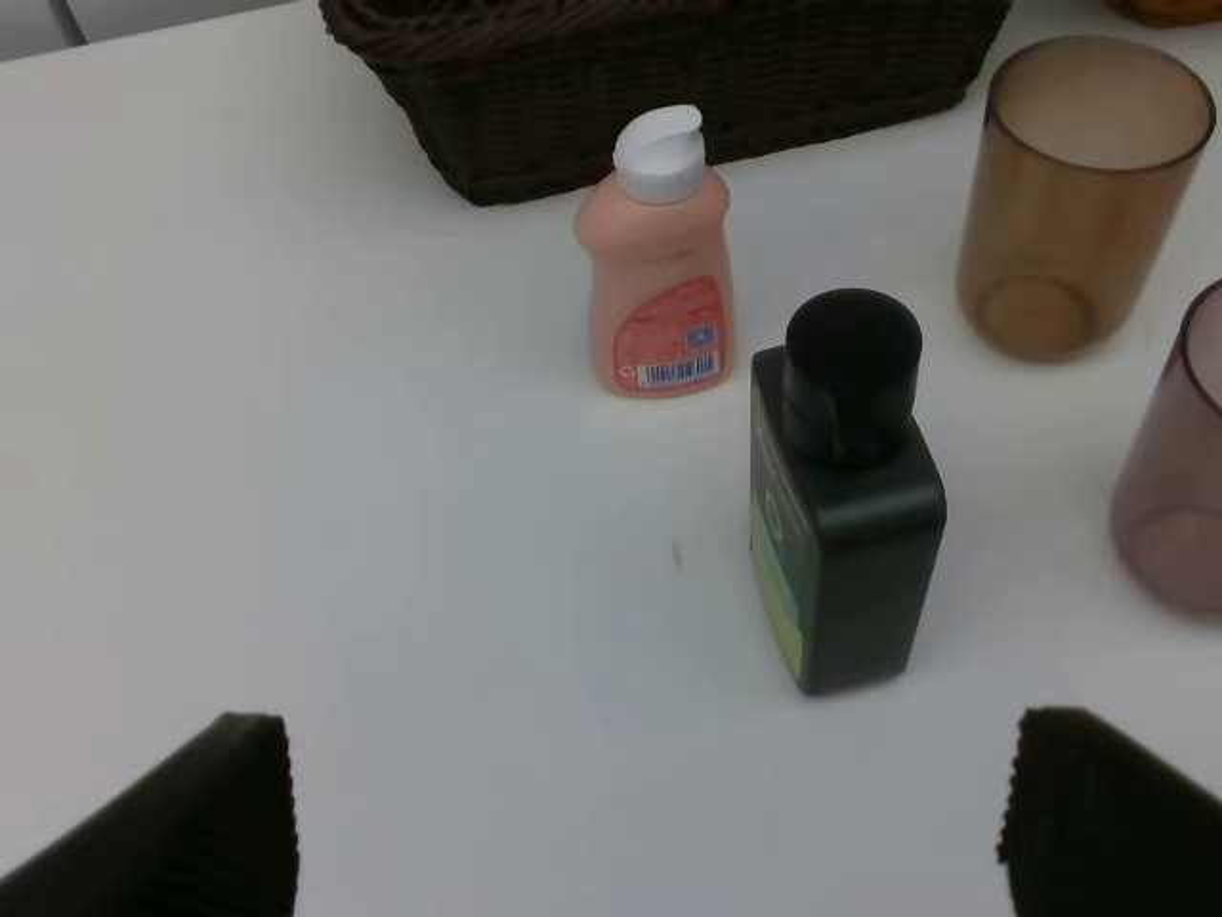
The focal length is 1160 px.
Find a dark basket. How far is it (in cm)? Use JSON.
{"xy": [520, 94], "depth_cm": 46.6}
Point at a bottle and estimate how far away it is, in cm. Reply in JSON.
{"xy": [846, 486], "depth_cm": 28.9}
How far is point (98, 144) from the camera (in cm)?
56.1
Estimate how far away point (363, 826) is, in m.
0.363
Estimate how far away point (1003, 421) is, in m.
0.438
